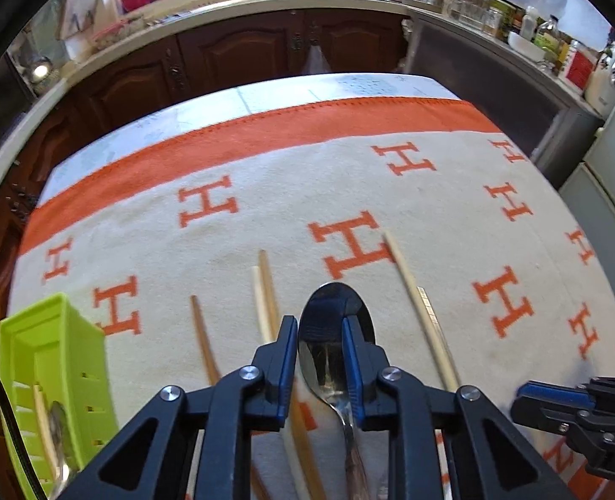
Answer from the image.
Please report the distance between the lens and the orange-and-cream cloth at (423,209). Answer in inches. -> approximately 7.3 inches
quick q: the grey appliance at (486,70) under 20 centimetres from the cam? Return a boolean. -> false
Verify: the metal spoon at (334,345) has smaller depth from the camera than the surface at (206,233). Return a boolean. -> true
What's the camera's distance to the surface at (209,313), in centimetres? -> approximately 14.6 centimetres
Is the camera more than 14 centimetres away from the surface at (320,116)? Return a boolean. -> true
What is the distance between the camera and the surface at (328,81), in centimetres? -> approximately 31.9 centimetres
